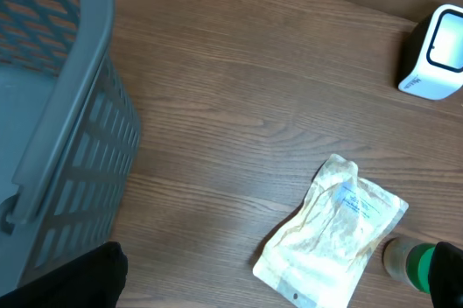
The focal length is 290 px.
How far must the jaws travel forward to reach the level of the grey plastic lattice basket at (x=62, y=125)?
Around 8.1 cm to go.
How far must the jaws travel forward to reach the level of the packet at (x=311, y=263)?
Around 23.2 cm to go.
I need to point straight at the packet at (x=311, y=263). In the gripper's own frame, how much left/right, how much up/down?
The gripper should go 6.7 cm to the right and 24.6 cm down.
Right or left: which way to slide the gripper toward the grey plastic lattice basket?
Hmm, left.
